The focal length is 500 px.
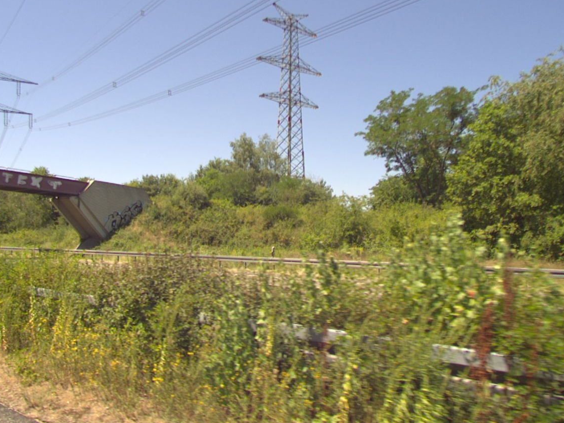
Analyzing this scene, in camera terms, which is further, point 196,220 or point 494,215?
point 196,220

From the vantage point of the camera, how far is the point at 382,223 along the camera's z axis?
34271 mm

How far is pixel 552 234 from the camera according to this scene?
25.3 metres

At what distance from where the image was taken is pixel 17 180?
3755 centimetres

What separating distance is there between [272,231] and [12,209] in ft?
161

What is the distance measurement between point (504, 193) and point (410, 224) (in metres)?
6.31

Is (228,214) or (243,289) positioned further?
(228,214)

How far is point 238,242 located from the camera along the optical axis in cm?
3868

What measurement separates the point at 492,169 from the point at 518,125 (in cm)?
409

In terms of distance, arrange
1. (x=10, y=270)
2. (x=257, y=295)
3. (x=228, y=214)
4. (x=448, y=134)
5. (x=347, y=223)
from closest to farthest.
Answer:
(x=10, y=270) → (x=257, y=295) → (x=347, y=223) → (x=448, y=134) → (x=228, y=214)

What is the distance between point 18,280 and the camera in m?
6.98

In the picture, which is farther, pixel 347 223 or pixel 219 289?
pixel 347 223

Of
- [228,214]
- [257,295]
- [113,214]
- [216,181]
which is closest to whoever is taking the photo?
[257,295]

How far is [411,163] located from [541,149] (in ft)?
60.6

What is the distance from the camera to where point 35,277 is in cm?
657

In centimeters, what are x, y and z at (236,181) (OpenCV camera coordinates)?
(-549, -345, 5921)

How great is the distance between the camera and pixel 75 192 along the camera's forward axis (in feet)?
137

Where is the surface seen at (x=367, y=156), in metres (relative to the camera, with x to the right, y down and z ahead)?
(7.40, -4.73, 45.40)

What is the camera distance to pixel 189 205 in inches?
1859

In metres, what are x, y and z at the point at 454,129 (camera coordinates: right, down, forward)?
(14.65, -6.85, 45.06)

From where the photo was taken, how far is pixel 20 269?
6705mm

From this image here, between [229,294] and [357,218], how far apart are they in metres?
20.4

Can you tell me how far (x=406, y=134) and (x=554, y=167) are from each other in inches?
877
